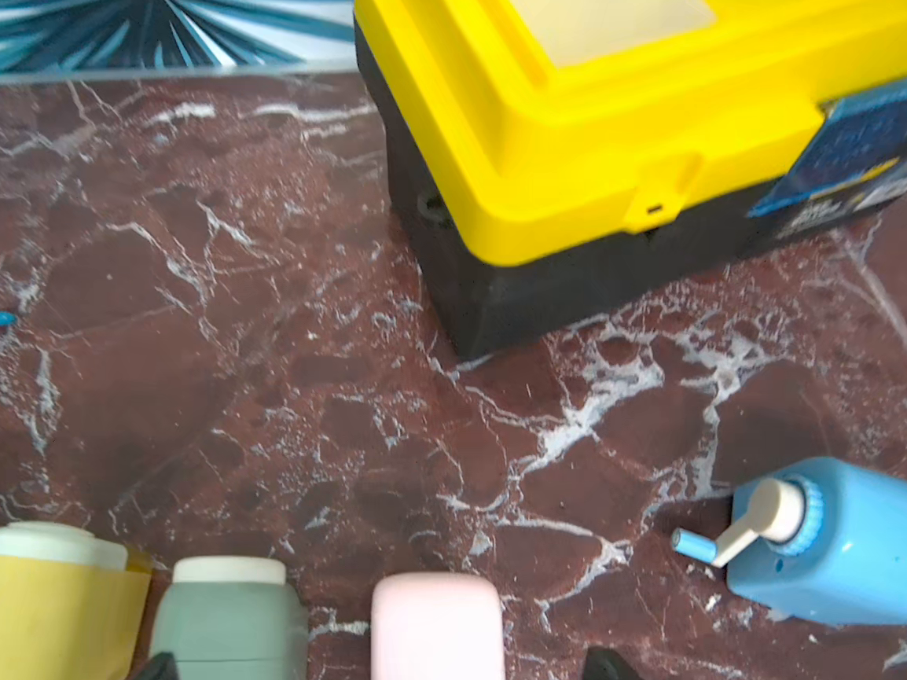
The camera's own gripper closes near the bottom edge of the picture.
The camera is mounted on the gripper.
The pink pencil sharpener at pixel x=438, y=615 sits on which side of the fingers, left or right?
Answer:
right
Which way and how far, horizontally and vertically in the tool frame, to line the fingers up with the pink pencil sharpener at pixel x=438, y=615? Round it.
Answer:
right by 0.02 metres / down by 0.09 metres
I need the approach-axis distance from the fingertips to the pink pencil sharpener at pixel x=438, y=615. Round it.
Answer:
0.09 metres
